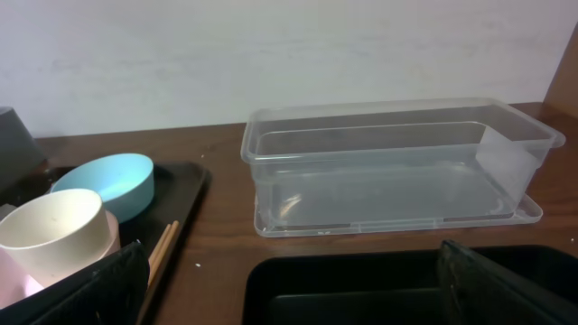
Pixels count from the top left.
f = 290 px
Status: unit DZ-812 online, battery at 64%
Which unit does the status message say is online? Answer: DZ-812
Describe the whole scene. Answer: A clear plastic container sits on a dark brown table against a pale wall, with a black open container in front of it. On the left, a light blue bowl and a whitish cup or bowl lie by a black tray. Dark gripper fingers reach in at the lower corners.
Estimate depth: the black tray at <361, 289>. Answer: approx. 0.261 metres
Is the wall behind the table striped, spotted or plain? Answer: Plain
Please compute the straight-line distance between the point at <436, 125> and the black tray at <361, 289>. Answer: approx. 0.250 metres
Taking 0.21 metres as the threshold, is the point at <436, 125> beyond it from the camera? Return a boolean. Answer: true
